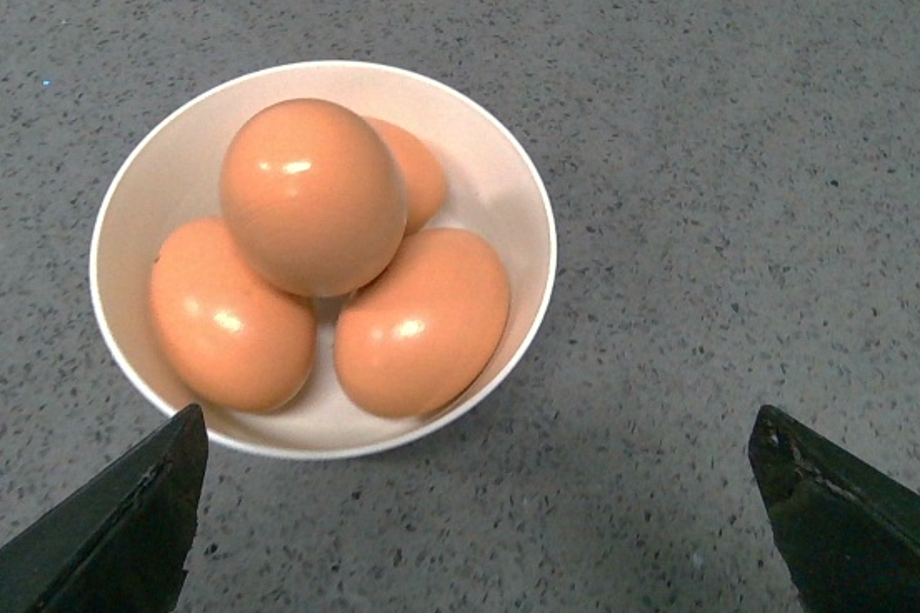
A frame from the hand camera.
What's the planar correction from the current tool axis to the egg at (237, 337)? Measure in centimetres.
5.0 to the left and 2.3 down

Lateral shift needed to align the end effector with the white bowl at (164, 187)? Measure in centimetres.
7.7 to the left

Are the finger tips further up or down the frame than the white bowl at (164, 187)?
down

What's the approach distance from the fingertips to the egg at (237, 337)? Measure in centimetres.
5.5

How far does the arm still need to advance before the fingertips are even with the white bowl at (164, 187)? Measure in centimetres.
9.7

